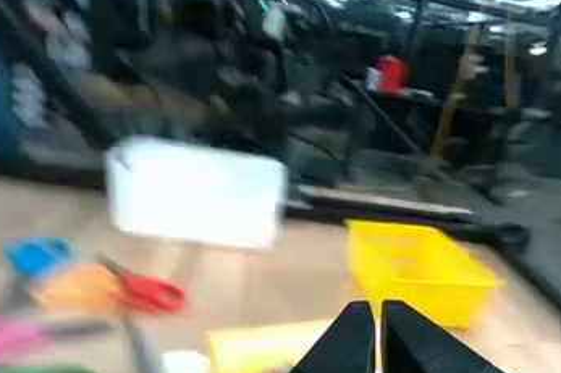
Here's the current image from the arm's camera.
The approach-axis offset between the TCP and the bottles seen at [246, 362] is 19.6 cm.
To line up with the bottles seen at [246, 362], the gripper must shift left.
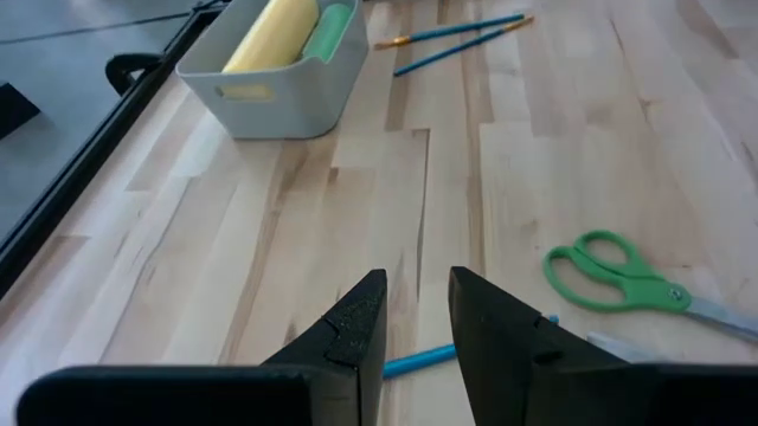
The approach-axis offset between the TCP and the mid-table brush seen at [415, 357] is 9.0 cm.
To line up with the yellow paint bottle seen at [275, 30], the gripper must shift left.
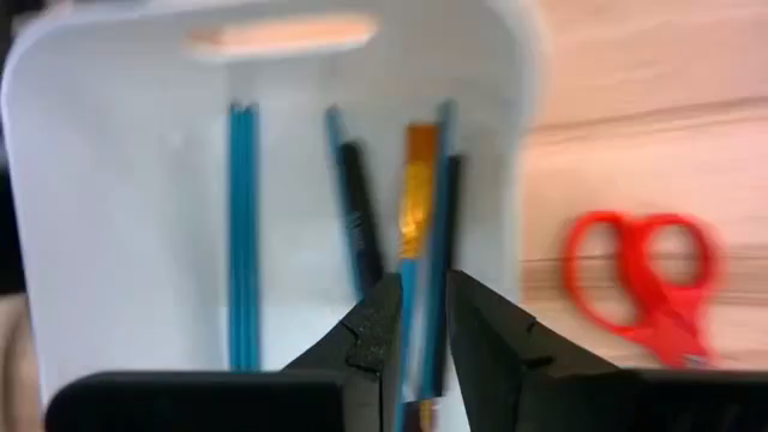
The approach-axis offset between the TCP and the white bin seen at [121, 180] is 5.3 cm.
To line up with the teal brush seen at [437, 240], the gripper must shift right.
